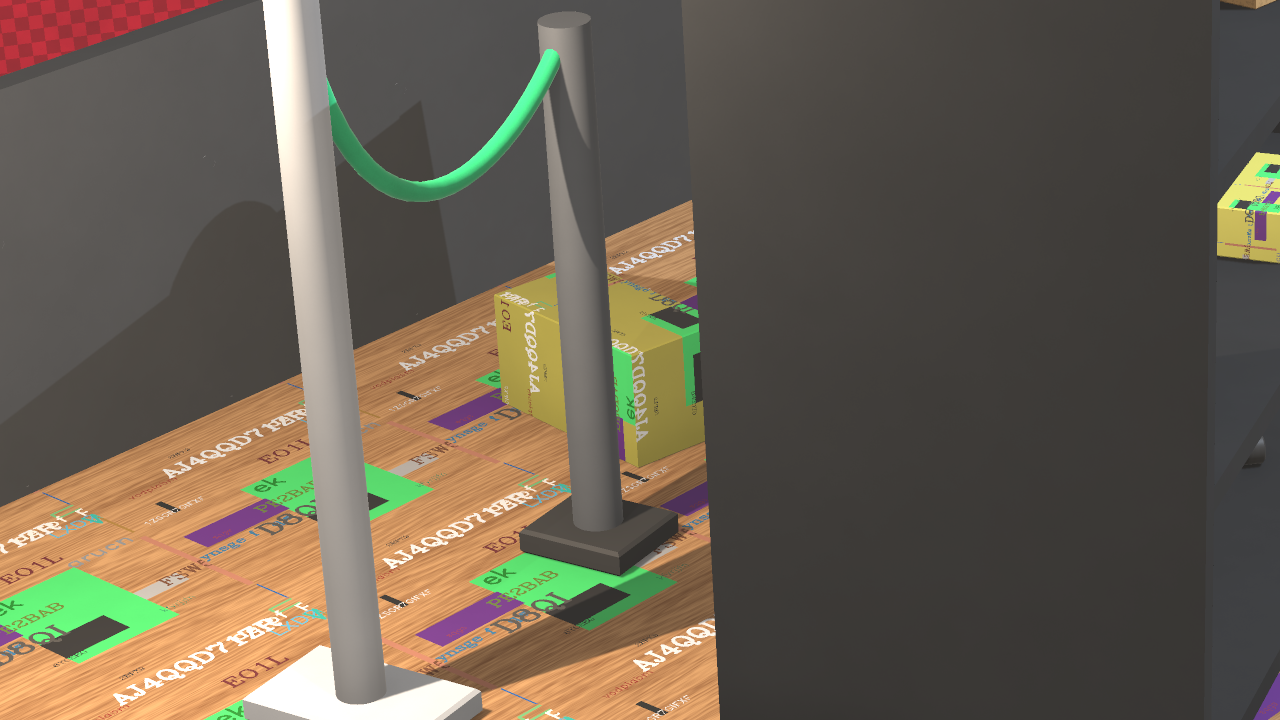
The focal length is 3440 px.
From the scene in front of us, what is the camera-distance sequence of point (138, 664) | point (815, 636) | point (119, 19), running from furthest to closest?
point (119, 19) > point (138, 664) > point (815, 636)

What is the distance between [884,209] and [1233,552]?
0.39 m

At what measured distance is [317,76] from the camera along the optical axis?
63.84 inches

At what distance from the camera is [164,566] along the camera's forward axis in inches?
76.45

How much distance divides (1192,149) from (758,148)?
0.680ft

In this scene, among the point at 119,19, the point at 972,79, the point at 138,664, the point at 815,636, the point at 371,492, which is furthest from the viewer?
the point at 119,19

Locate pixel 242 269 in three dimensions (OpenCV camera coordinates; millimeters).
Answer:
(-256, -58, 2216)

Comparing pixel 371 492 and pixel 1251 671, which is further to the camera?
pixel 371 492

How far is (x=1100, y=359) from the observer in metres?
1.57

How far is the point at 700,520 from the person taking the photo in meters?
1.96

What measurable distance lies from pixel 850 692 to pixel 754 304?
20.7cm

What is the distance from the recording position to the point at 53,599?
6.274 feet

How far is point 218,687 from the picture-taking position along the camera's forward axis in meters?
1.81

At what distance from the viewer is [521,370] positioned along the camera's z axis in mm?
2092

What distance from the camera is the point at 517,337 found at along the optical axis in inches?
82.07

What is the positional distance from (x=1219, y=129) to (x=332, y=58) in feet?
2.65

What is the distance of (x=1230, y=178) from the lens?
60.80 inches

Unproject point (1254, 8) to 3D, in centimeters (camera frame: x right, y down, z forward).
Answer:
(30.9, -17.7, 173.0)

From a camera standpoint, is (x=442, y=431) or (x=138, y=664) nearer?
(x=138, y=664)

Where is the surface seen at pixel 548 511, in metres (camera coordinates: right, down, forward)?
(-0.052, 0.086, 1.944)

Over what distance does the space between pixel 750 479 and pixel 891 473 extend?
75mm

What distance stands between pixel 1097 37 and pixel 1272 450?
20.78 inches
